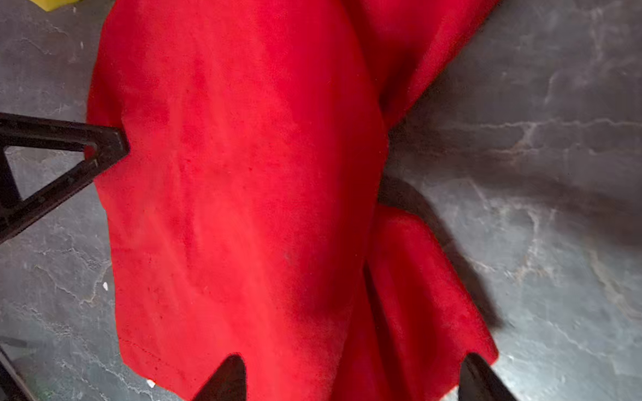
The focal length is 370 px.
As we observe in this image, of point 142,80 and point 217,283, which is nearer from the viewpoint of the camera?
point 217,283

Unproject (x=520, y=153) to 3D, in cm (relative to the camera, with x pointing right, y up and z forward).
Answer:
(8.1, 1.8, 14.3)

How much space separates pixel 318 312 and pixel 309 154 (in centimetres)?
4.8

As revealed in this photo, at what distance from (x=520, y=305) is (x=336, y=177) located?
3.79 inches

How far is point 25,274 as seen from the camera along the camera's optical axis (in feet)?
1.260

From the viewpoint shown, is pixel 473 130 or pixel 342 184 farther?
pixel 473 130

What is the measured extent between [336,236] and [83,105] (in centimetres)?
28.6

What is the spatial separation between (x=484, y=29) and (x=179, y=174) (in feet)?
0.487

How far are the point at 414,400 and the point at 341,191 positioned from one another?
0.084 meters

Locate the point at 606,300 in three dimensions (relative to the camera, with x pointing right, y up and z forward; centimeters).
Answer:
(10.7, -3.5, 13.3)

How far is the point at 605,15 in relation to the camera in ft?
0.402

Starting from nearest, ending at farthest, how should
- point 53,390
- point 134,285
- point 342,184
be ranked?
1. point 342,184
2. point 134,285
3. point 53,390

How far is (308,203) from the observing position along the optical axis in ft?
0.385

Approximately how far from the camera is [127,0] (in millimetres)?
206

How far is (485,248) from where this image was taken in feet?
0.507

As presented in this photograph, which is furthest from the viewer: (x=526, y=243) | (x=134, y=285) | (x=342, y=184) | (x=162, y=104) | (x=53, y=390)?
(x=53, y=390)

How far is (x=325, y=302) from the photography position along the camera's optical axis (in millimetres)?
122

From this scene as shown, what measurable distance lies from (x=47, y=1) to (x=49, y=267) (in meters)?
0.214

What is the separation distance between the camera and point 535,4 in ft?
0.440

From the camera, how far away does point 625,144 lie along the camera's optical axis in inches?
4.90

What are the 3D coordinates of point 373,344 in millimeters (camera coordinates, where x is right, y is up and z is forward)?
(21, -51, 144)

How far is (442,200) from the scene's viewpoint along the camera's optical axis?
0.533 feet

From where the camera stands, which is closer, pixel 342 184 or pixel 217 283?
pixel 342 184
